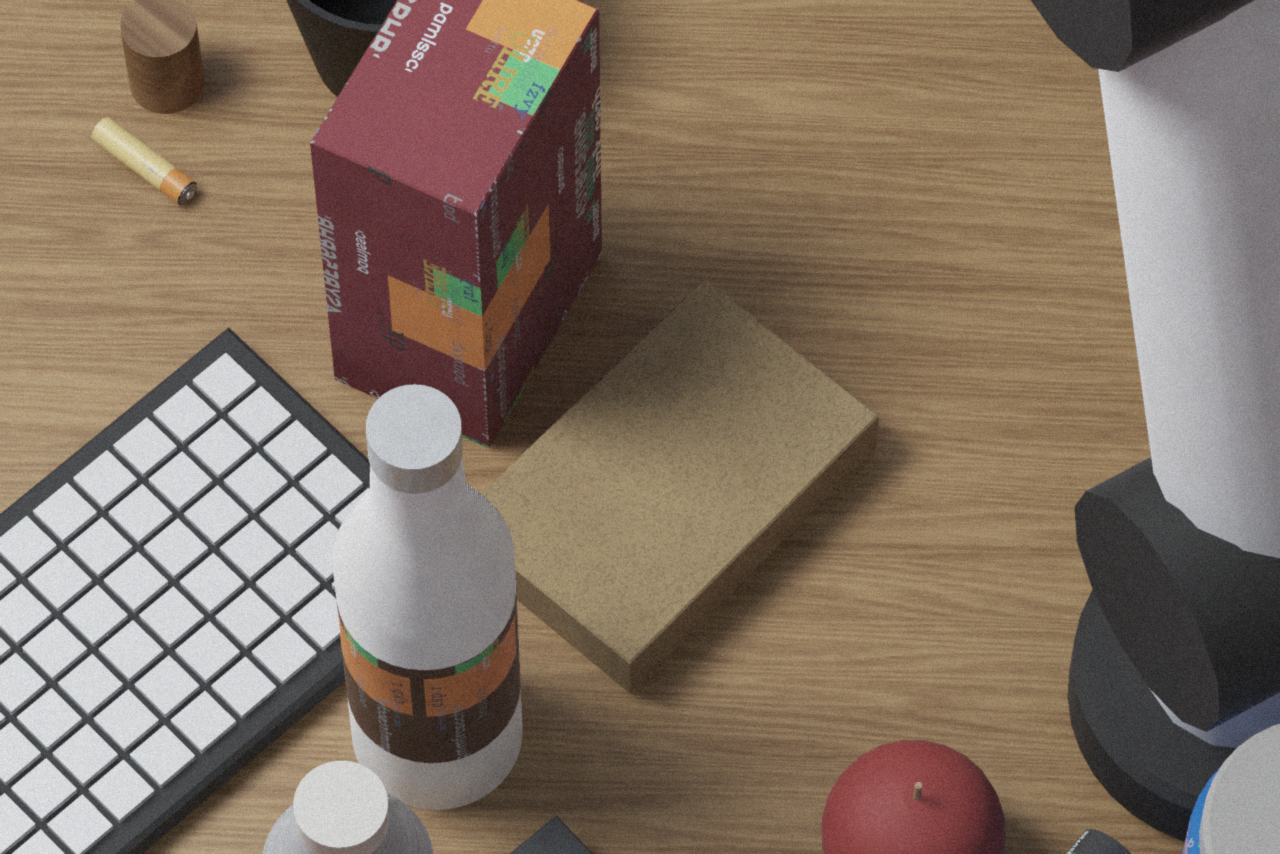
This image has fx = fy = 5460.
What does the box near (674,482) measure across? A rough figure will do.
9 centimeters

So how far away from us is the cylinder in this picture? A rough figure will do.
200 centimeters

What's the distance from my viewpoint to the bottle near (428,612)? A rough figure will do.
178 centimeters

